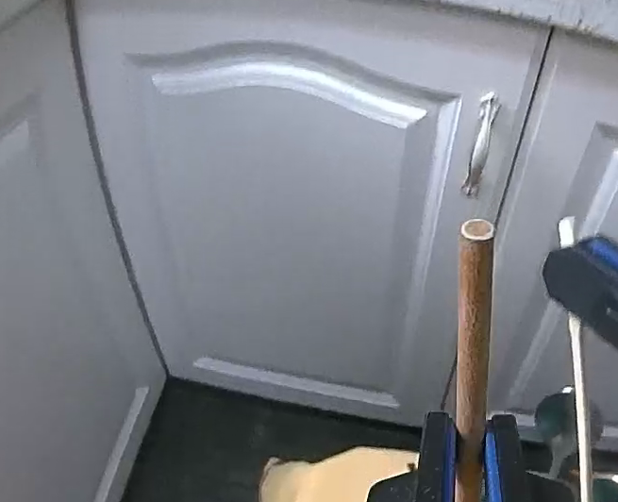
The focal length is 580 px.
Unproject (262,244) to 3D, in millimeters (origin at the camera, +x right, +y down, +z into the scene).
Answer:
(-53, -7, 667)

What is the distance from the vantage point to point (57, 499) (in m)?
0.627

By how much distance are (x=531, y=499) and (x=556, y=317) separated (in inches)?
23.57

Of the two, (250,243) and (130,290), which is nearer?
(250,243)

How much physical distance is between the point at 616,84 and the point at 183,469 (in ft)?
2.632

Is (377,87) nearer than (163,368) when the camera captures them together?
Yes

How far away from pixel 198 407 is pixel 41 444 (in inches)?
14.71

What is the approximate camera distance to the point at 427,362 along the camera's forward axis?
0.749m

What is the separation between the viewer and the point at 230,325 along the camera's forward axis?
79.9 centimetres

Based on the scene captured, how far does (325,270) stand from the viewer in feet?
2.197

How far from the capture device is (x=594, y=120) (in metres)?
0.450

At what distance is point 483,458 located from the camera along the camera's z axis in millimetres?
110

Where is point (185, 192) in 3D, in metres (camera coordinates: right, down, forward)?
(-0.140, -0.066, 0.640)

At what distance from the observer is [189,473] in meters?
0.865

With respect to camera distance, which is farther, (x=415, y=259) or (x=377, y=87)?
(x=415, y=259)

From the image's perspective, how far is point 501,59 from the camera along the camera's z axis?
0.439 m

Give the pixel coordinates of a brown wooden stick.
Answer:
(474,340)

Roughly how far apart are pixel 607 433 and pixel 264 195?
2.001ft
